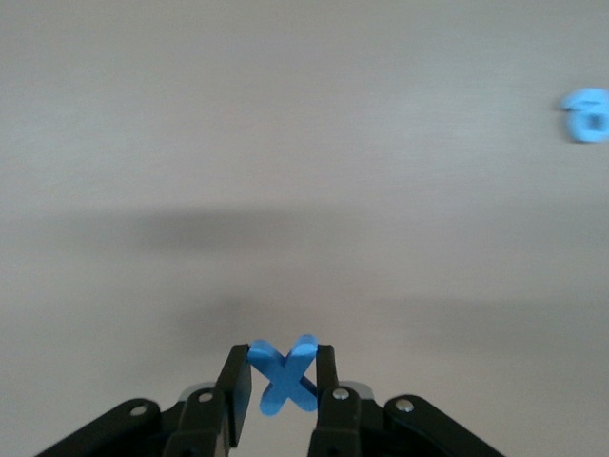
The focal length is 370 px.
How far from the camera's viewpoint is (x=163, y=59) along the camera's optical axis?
9.74 inches

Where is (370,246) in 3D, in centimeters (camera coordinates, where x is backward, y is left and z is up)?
(-25.7, -4.5, -1.1)

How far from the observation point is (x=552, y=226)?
0.25m

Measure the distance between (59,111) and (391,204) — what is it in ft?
0.79

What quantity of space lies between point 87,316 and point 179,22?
0.732ft

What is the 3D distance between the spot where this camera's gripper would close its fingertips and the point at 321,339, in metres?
0.11

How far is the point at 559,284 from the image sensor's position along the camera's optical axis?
0.828ft

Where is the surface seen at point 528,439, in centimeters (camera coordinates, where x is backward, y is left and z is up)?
(-27.0, -16.5, -15.5)

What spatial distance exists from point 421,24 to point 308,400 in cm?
23.1

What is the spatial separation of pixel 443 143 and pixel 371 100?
0.06 meters

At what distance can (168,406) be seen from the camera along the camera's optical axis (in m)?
0.28

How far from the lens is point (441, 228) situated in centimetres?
25.2

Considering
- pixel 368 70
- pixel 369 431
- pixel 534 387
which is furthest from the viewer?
pixel 534 387

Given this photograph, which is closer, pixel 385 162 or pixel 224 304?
pixel 385 162

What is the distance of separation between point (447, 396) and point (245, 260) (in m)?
0.18

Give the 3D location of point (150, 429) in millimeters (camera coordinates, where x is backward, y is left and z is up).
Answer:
(-105, 45, -58)

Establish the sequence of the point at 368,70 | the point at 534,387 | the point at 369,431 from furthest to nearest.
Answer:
1. the point at 534,387
2. the point at 368,70
3. the point at 369,431

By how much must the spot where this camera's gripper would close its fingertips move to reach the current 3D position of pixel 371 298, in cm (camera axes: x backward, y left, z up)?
(-9.9, -5.7, 1.1)

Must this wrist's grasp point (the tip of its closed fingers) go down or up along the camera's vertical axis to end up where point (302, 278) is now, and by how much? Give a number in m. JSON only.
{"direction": "up", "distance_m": 0.025}

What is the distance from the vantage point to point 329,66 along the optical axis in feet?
0.79

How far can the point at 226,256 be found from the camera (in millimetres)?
265

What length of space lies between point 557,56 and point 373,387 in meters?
0.26

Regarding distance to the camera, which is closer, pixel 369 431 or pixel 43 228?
pixel 369 431

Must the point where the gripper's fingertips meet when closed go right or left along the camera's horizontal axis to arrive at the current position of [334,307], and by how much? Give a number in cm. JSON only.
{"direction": "right", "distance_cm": 3.1}

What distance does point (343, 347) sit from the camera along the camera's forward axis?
26.9 cm

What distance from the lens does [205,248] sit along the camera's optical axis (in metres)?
0.27
